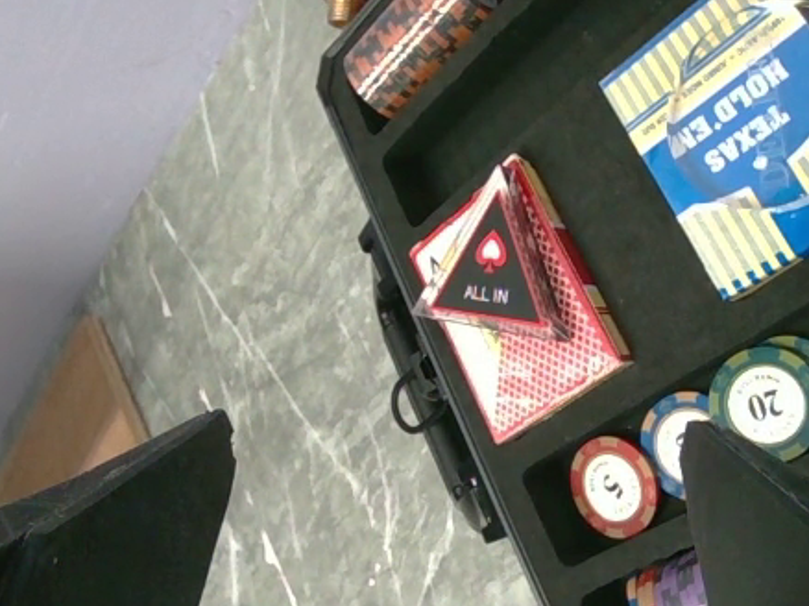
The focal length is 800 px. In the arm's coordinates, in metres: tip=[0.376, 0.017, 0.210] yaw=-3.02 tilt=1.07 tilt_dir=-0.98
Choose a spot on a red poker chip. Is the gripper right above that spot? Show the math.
Red poker chip: at (614, 479)
Going straight down, the gripper lands at: (769, 399)
Offset right in the image ≈ -0.060 m
Offset up in the image ≈ -0.033 m
Image right, in the arm's axes = (cos(yaw), sin(yaw)) = (cos(-3.02), sin(-3.02)) = (-0.993, -0.121)
Image up, in the arm's axes = (-sin(yaw), cos(yaw)) = (0.121, -0.993)
Move = offset right × image right + offset up × image up = -0.060 × (-0.993, -0.121) + (-0.033) × (0.121, -0.993) = (0.056, 0.040) m
New position = tip + move = (0.376, 0.017) + (0.056, 0.040) = (0.432, 0.057) m
Length of the move = √(0.056² + 0.040²) = 0.069 m
Lined up (within 0.02 m)? 0.069 ≥ 0.02, so no
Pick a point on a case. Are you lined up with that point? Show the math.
Case: at (510, 100)
Going straight down, the gripper lands at: (769, 399)
Offset right in the image ≈ -0.108 m
Offset up in the image ≈ 0.123 m
Image right, in the arm's axes = (cos(yaw), sin(yaw)) = (cos(-3.02), sin(-3.02)) = (-0.993, -0.121)
Image up, in the arm's axes = (-sin(yaw), cos(yaw)) = (0.121, -0.993)
Move = offset right × image right + offset up × image up = -0.108 × (-0.993, -0.121) + 0.123 × (0.121, -0.993) = (0.122, -0.109) m
New position = tip + move = (0.376, 0.017) + (0.122, -0.109) = (0.498, -0.092) m
Length of the move = √(0.122² + (-0.109)²) = 0.164 m
Lined up (within 0.02 m)? 0.164 ≥ 0.02, so no
